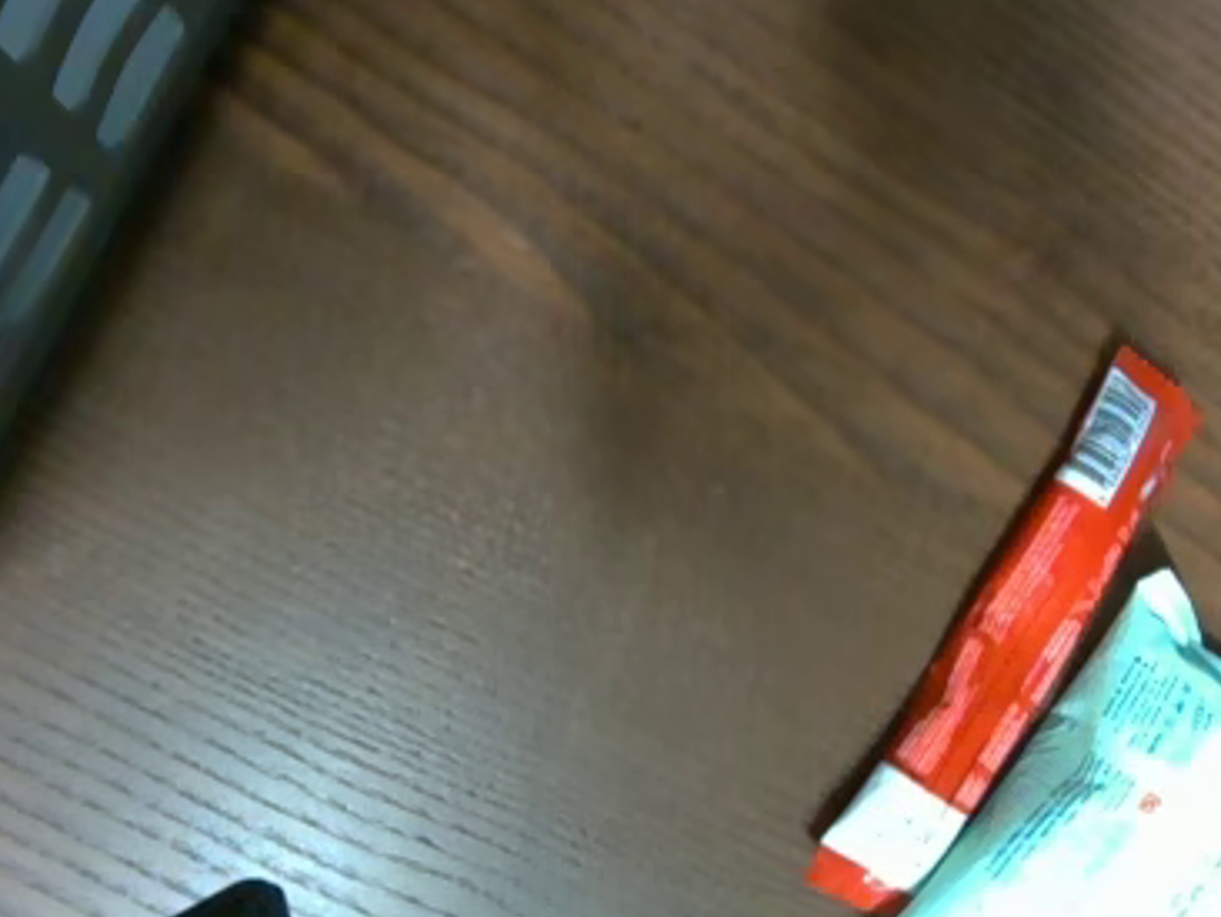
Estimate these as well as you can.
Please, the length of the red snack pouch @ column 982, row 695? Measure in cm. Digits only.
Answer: 15.4
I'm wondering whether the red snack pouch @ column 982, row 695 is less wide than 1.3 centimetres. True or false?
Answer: false
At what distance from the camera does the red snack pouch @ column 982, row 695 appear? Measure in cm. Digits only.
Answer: 26.9
